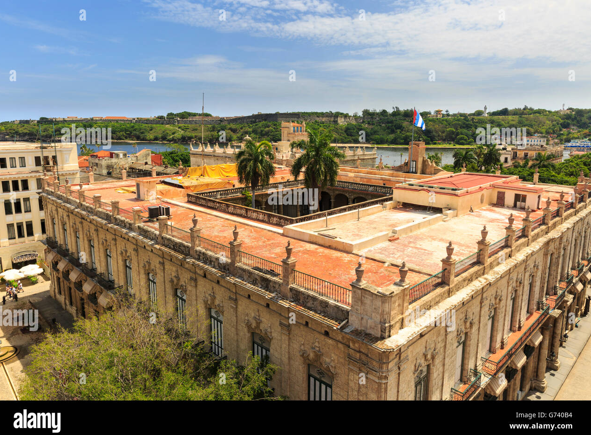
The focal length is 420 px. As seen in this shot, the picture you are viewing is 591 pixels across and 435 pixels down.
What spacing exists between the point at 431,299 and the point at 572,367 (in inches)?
980

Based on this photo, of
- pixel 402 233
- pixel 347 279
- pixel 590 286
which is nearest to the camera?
pixel 347 279

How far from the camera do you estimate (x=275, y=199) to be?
1501 inches

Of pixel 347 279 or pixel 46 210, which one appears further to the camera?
pixel 46 210

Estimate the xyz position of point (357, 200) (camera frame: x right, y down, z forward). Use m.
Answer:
(5.74, -1.56, 38.61)

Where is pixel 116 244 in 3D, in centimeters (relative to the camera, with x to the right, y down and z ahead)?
(-1110, 168, 2572)

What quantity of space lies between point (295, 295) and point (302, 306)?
0.48 meters

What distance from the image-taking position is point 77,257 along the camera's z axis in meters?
32.4

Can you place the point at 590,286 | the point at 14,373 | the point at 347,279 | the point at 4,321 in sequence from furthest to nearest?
1. the point at 590,286
2. the point at 4,321
3. the point at 14,373
4. the point at 347,279

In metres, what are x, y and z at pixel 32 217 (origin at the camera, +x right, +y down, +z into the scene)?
(-31.14, 0.05, 49.09)

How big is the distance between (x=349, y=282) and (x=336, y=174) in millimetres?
18754

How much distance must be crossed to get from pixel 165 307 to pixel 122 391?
8260 millimetres

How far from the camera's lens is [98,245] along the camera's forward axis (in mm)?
28378

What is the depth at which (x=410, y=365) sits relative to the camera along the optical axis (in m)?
12.9

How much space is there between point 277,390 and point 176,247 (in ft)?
28.4

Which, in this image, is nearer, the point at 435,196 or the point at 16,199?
the point at 435,196

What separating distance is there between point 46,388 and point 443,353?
14005 millimetres

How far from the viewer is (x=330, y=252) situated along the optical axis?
19.5 metres

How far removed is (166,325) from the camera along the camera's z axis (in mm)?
19022

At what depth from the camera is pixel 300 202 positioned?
38228mm

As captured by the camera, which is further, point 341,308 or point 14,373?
point 14,373

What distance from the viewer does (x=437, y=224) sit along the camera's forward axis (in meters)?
25.6

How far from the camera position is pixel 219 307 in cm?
1789
